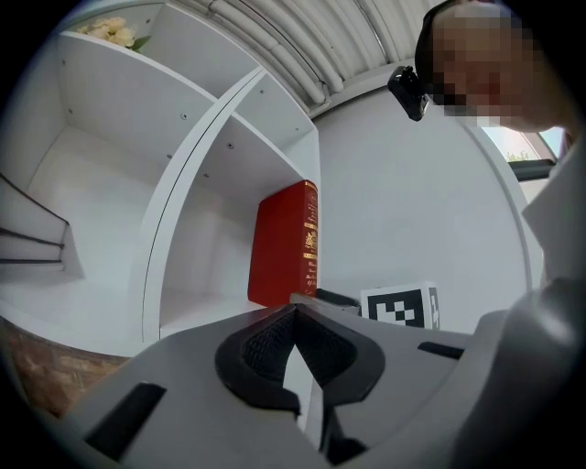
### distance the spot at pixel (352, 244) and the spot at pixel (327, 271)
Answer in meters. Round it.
About 0.17 m.

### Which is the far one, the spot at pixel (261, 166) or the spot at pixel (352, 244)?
The spot at pixel (352, 244).

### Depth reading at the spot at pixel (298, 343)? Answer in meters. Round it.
About 0.09 m.

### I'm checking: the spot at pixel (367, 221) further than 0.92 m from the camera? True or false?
False.

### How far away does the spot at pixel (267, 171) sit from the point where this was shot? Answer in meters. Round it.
About 0.29 m.

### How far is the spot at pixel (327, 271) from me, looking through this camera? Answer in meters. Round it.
About 0.63 m.

